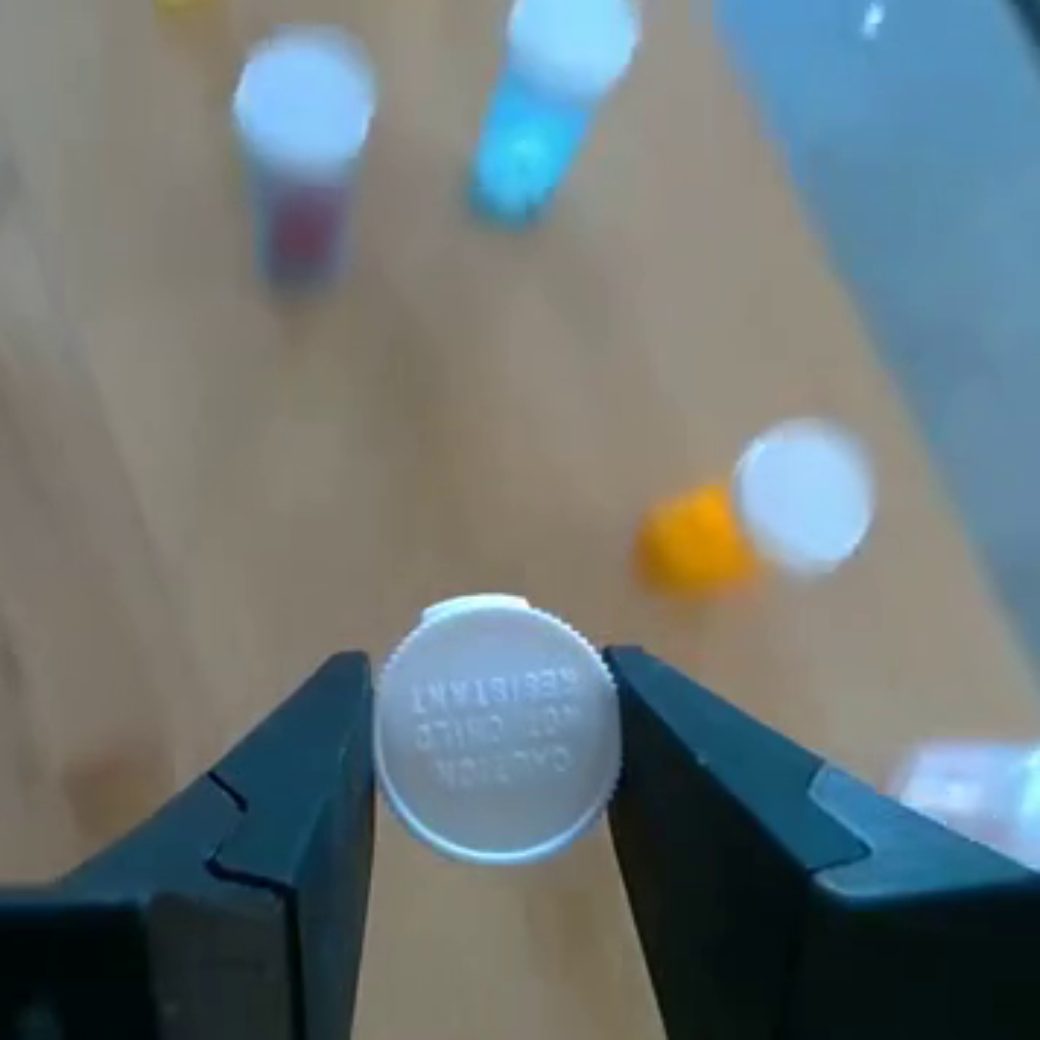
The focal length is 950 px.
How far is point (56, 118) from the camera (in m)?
0.238
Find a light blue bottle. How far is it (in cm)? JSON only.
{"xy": [571, 45], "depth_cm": 19.0}
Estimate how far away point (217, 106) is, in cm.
24.3
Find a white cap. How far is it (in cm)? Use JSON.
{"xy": [492, 699], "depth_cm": 9.4}
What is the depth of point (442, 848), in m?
0.091
